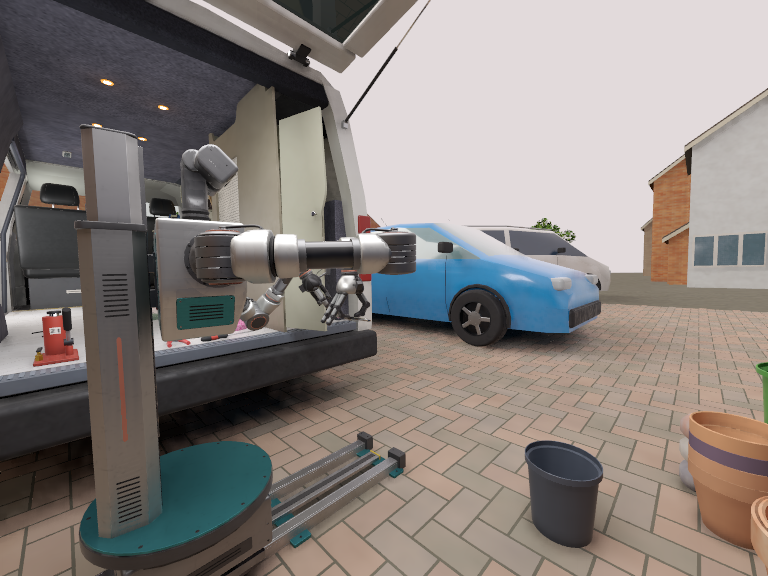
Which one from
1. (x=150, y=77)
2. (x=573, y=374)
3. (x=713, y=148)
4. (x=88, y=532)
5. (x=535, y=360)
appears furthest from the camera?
(x=713, y=148)

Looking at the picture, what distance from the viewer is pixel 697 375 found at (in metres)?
2.362

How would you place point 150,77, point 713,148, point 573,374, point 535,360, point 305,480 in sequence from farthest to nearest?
point 713,148, point 535,360, point 573,374, point 150,77, point 305,480

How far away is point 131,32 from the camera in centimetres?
139.4

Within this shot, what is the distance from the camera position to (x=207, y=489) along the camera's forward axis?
846mm

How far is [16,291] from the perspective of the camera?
361.0 cm

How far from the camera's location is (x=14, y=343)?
1540mm

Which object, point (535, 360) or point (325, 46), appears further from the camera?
point (535, 360)

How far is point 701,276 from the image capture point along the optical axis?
36.698 feet

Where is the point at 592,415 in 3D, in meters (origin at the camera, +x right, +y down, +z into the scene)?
(1.156, 0.707, 1.760)

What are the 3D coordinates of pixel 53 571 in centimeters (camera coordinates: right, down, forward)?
(-92.4, 79.2, 88.8)

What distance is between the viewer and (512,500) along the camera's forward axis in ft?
3.699

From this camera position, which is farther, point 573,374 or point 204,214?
point 573,374

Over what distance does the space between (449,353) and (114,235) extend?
280.4 centimetres

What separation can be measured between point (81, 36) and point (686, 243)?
58.321 feet

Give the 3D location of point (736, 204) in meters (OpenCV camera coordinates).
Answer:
(11.678, -2.766, 10.519)

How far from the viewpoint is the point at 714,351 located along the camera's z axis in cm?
300.2

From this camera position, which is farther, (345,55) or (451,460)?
(345,55)

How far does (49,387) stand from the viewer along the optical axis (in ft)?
3.494

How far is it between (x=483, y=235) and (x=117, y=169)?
425.5 centimetres

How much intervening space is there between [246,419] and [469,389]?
140.9 cm

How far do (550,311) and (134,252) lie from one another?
10.160 feet

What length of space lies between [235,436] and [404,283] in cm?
278.0
